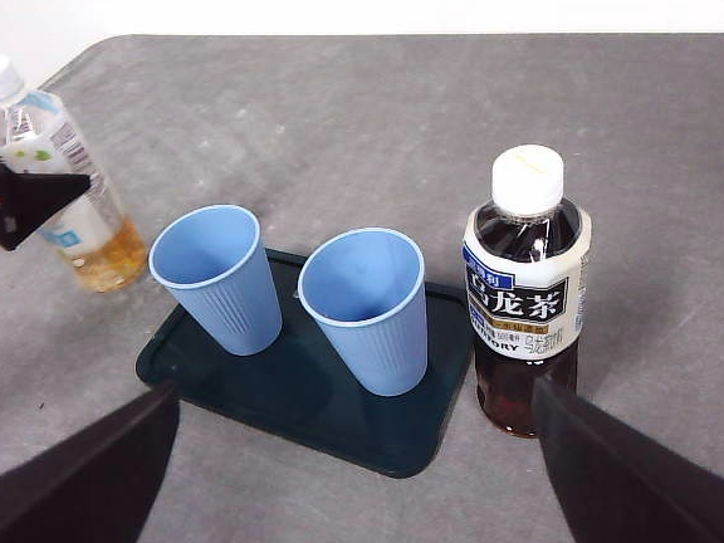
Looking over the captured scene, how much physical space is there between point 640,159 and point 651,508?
0.510 meters

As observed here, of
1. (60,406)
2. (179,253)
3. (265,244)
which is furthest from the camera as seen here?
(265,244)

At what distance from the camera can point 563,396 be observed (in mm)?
110

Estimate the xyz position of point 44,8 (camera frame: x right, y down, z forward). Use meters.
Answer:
(-0.538, -0.448, 0.951)

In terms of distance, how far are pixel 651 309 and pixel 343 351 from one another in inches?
9.14

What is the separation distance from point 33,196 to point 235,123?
332 millimetres

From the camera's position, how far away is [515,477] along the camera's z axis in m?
0.366

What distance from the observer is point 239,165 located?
64.7 cm

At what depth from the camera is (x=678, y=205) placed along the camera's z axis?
48.1 centimetres

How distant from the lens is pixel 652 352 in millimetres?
402

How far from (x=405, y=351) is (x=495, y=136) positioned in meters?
0.309

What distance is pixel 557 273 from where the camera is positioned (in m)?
0.261

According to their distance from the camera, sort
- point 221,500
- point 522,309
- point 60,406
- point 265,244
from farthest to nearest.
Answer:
point 265,244 → point 60,406 → point 221,500 → point 522,309

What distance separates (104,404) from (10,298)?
0.199 meters

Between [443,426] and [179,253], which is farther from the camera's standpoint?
[179,253]

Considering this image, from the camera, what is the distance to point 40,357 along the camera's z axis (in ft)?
1.686

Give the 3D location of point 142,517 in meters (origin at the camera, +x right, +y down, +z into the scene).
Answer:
(-0.041, 0.046, 0.107)

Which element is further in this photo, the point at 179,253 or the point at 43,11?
the point at 43,11

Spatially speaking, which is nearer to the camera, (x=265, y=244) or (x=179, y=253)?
(x=179, y=253)

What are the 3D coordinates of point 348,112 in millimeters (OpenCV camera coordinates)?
(-16, -190, 671)

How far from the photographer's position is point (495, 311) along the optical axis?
286 millimetres

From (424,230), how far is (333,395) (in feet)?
0.593

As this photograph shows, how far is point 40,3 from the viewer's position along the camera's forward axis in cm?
94.4
